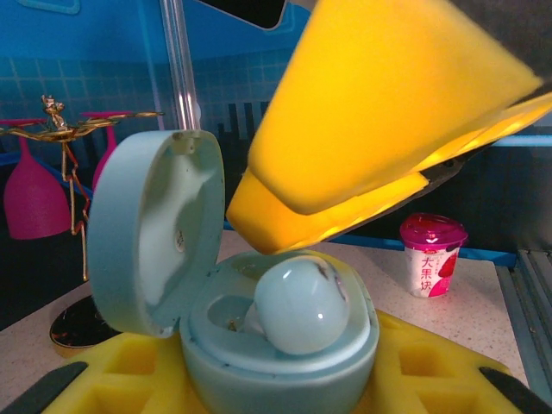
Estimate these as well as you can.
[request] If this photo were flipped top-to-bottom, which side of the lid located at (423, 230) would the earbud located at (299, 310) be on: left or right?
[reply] left
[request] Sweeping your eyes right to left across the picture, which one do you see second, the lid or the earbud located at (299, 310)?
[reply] the earbud
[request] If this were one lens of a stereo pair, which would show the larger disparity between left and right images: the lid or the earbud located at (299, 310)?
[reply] the earbud
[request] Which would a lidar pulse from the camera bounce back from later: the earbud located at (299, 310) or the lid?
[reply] the lid
